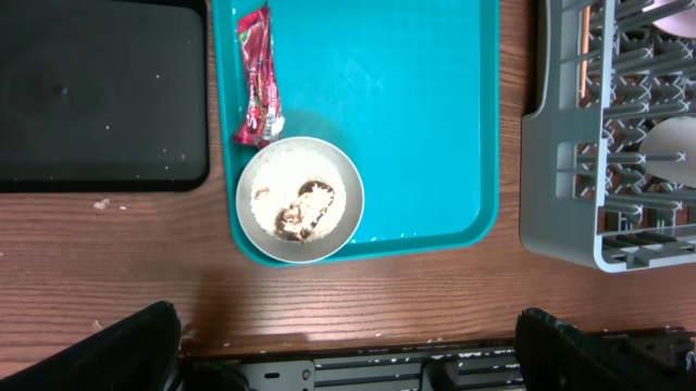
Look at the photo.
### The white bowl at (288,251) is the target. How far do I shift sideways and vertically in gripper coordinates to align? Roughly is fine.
0.06 m to the left; 0.13 m down

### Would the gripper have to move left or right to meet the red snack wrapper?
left

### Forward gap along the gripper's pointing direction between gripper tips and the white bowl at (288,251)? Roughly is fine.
0.22 m

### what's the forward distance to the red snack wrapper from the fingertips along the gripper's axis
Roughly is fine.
0.25 m

